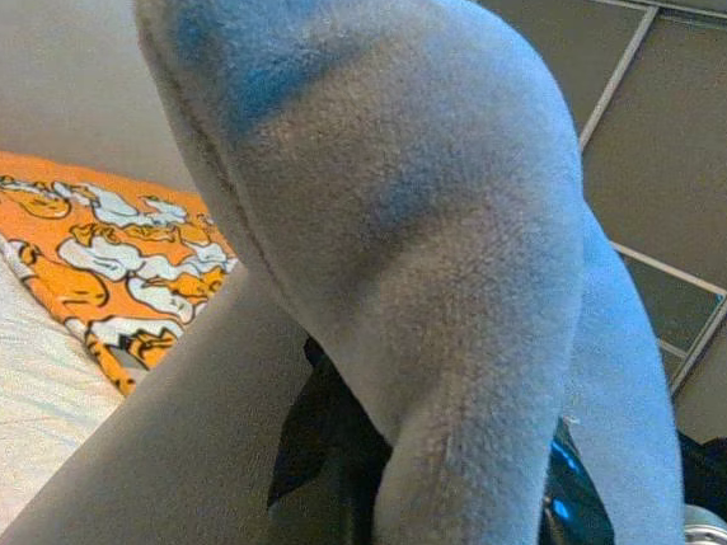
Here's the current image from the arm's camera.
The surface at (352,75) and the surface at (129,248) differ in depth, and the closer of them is the surface at (352,75).
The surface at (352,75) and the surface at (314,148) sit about 0.4 inches from each other.
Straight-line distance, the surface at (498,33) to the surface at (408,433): 2.2 inches.
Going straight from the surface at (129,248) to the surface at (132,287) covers 6.1 inches.
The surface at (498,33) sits 2.9 inches from the camera.
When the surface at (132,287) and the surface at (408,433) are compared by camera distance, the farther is the surface at (132,287).
